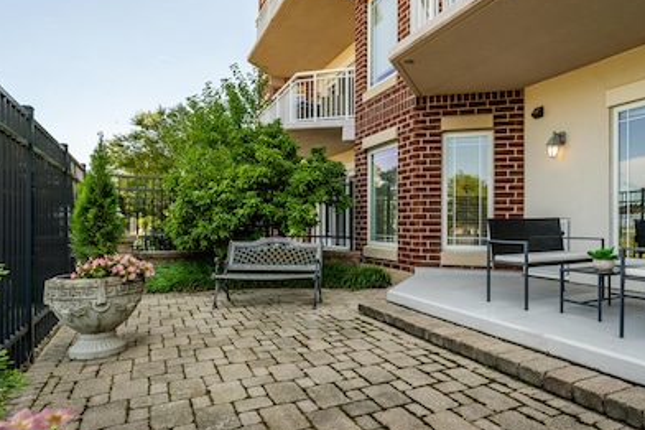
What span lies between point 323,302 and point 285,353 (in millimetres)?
2342

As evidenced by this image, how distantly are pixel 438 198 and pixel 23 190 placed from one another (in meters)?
4.98

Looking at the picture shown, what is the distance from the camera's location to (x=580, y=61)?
16.8ft

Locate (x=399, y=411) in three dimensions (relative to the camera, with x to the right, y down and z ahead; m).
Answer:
(0.46, 1.16, 2.57)

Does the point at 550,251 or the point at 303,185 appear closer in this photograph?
the point at 550,251

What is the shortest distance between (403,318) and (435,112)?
3.59 m

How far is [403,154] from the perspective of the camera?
703cm

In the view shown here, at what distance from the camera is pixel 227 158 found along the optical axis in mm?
8269

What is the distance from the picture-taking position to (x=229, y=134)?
8641 mm

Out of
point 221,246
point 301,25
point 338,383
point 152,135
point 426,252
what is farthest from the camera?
point 152,135

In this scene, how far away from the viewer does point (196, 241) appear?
317 inches

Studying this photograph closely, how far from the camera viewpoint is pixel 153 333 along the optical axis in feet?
15.6

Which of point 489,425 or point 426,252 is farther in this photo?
point 426,252

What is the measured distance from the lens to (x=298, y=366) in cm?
348

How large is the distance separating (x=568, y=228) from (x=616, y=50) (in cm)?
222

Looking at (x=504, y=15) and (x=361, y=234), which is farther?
(x=361, y=234)

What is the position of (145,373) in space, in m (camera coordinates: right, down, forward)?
(-1.28, 1.18, 3.51)

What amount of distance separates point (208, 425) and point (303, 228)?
5.07m

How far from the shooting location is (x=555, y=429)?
87.0 inches

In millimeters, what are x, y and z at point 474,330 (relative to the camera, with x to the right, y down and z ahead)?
(1388, 1043, 3832)

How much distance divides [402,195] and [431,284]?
1.86 meters

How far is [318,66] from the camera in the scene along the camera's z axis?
553 inches

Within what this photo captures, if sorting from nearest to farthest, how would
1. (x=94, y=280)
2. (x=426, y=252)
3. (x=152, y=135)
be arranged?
(x=94, y=280) → (x=426, y=252) → (x=152, y=135)
